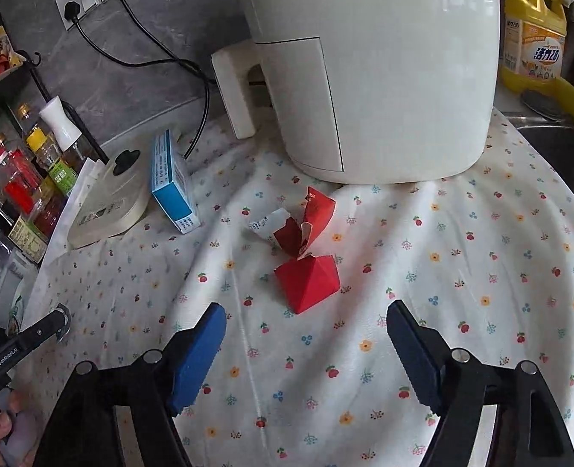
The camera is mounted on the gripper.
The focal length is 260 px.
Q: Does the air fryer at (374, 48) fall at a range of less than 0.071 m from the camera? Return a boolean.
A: false
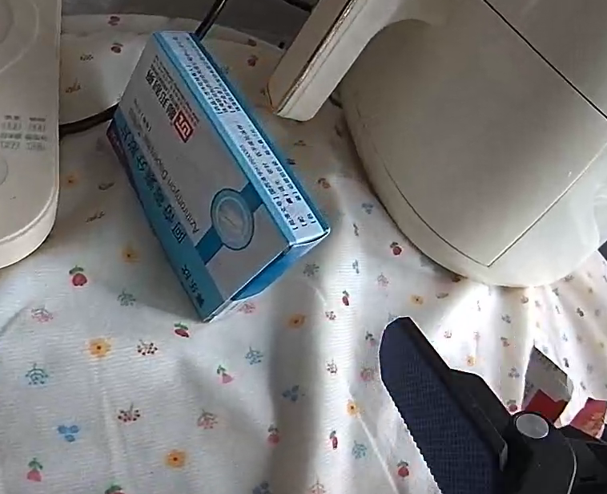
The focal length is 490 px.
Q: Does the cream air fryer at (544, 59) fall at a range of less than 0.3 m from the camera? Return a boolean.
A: true
